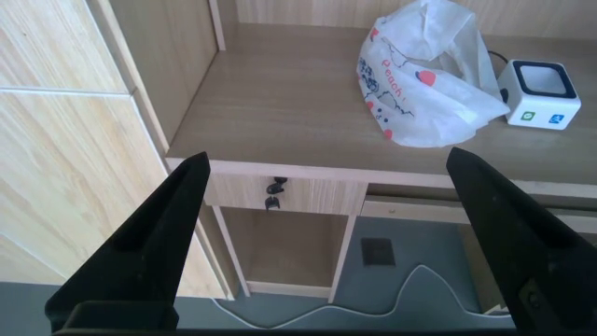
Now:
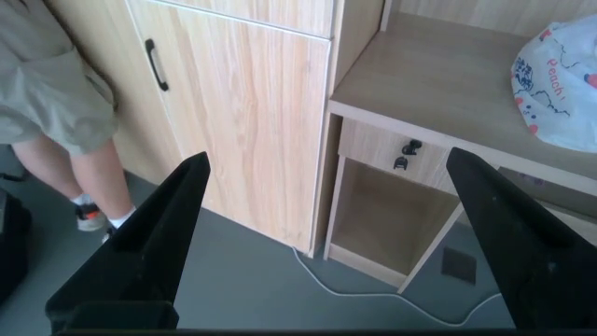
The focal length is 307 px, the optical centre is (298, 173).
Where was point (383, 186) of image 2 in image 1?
hidden
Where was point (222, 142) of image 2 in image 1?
[68, 224]
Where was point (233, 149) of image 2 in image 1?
[86, 228]
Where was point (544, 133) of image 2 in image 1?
[398, 136]
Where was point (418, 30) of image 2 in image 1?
[261, 41]
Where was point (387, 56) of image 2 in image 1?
[231, 81]
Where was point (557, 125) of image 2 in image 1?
[407, 127]
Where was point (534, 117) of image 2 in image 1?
[386, 120]
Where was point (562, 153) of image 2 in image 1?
[419, 153]
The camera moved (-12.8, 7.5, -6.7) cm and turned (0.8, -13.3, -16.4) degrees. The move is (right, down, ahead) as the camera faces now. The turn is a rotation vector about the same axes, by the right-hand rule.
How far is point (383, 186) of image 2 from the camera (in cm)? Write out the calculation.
Same point in image 1: hidden, so can't triangulate
Depth by eye ≈ 108.5 cm
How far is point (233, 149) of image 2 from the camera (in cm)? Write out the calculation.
Same point in image 1: (86, 228)
Lens distortion: small
Without the rotation = (86, 228) rotated by (-0.8, 13.3, 16.4) degrees = (171, 180)
Disparity in x = 171 − 233 = -62 px
Pixels from centre = 171 − 298 = -127 px
Depth = (focal length × move right − pixels from centre × move ahead) / disparity = (307 × (-12.8) − (-127) × (-6.7)) / (-62) = (-3929.6 − 850.9) / (-62) = -4780.5 / (-62) = 77.1 cm
